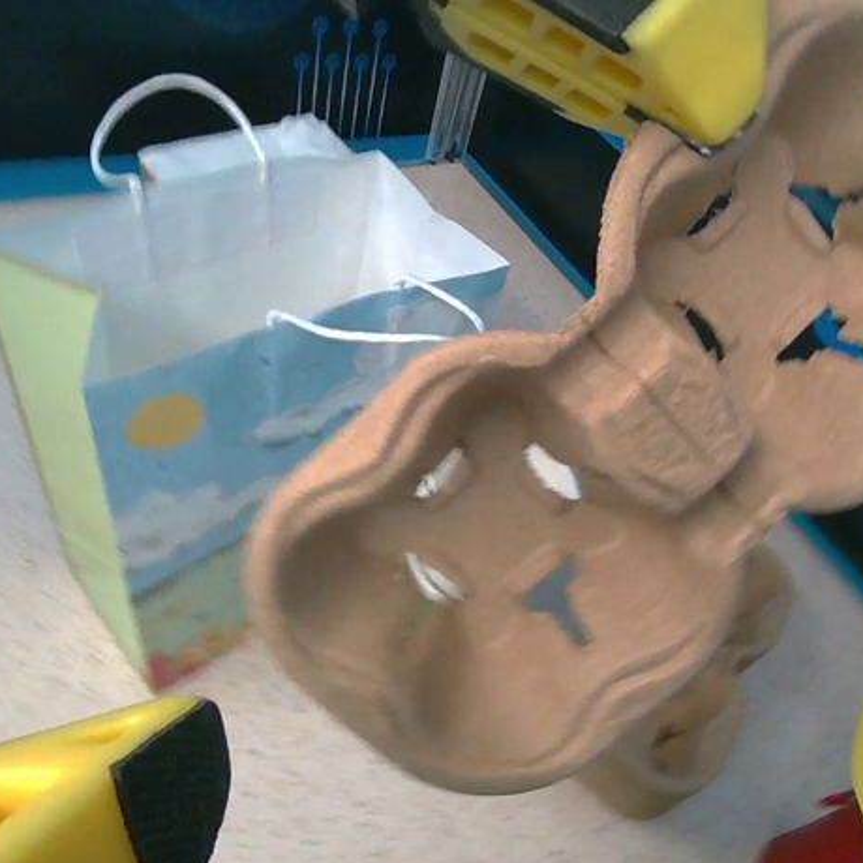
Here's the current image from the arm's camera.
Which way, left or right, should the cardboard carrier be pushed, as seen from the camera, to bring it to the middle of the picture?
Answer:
Left
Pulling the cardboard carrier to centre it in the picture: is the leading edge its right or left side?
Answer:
Left
